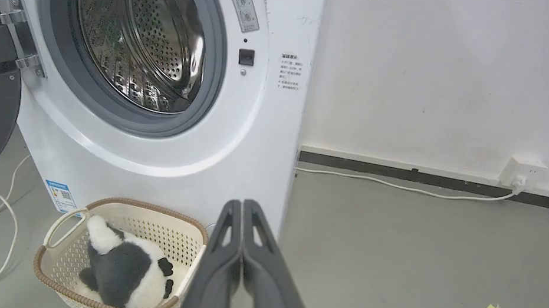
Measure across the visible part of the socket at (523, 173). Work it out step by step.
Real size ≈ 12.0 cm
Edges: (503, 169), (544, 177)
Size in pixels = √((544 − 503)² + (177 − 169)²) = 42 px
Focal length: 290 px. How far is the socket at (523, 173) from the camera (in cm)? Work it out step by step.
Distance from the camera = focal length × real size / size in pixels = 290 × 12.0 / 42 = 82.9 cm
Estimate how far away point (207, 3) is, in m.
0.398
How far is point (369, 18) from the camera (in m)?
0.787
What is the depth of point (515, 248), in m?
0.789
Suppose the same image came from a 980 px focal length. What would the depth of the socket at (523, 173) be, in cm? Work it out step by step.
Distance from the camera = focal length × real size / size in pixels = 980 × 12.0 / 42 = 280.0 cm
